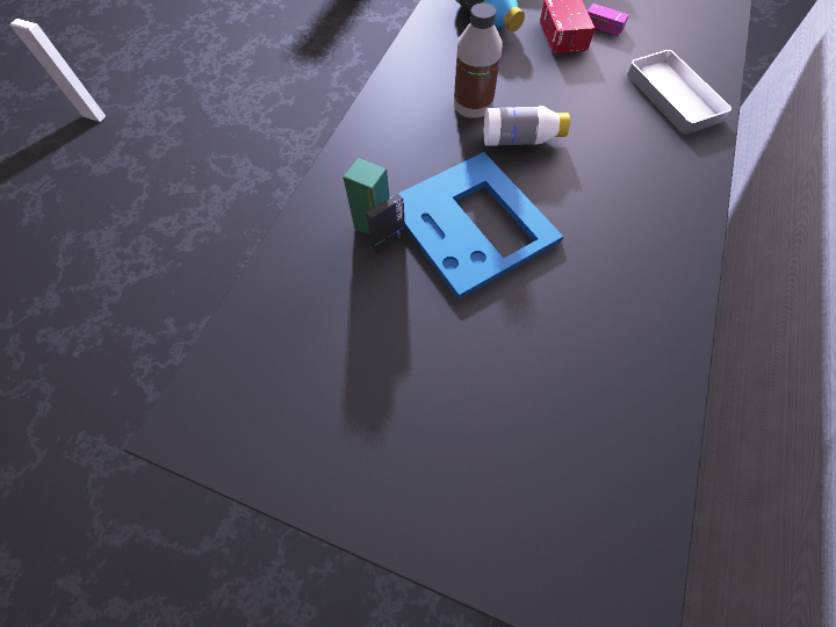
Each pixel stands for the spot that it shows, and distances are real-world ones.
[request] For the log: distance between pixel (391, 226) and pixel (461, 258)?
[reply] 9 centimetres.
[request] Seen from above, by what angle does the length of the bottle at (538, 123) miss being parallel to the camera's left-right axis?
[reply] 2°.
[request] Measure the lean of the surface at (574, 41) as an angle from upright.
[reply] 0°.
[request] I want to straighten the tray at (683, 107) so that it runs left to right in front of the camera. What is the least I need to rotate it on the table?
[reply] 68°.
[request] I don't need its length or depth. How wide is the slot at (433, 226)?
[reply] 1 centimetre.
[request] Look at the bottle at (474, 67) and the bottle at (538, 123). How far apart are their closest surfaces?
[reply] 2 centimetres.
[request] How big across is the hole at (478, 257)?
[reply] 2 centimetres.
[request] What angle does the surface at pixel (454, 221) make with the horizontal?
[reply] 0°.
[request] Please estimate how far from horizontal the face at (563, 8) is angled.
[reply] 0°.
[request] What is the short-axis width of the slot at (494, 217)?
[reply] 5 centimetres.
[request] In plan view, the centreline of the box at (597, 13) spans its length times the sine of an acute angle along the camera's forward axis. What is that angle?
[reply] 31°.
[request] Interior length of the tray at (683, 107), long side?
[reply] 14 centimetres.
